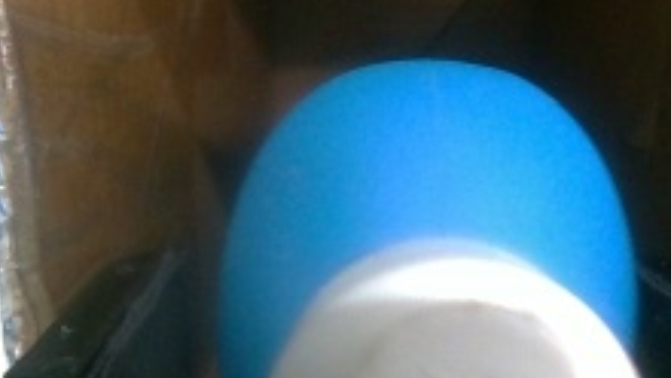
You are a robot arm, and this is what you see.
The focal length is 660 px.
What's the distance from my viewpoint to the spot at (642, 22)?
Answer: 14 cm
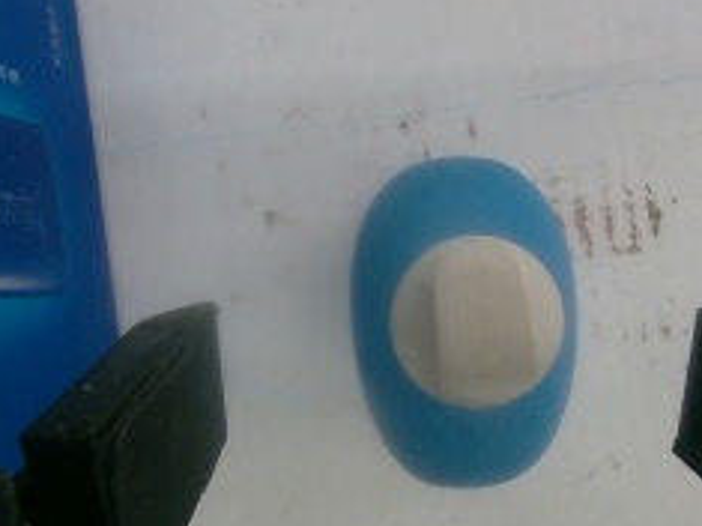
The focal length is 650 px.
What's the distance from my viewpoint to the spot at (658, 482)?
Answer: 30 cm
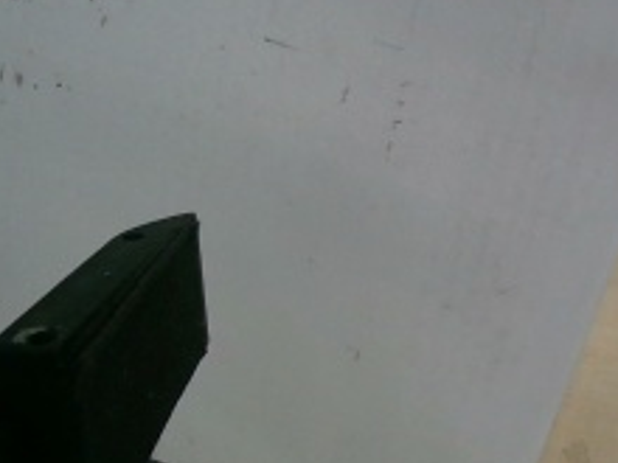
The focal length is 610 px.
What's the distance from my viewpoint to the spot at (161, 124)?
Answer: 32 cm
